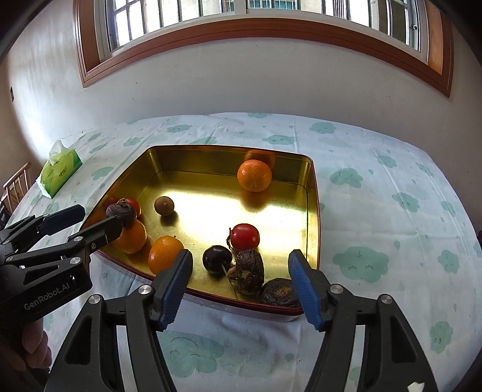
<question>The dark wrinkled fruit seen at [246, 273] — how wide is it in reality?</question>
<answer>2.5 cm</answer>
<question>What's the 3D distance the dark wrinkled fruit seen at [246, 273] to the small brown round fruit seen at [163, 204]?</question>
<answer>13.0 cm</answer>
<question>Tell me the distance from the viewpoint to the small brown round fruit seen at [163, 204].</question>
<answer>20.5 cm</answer>
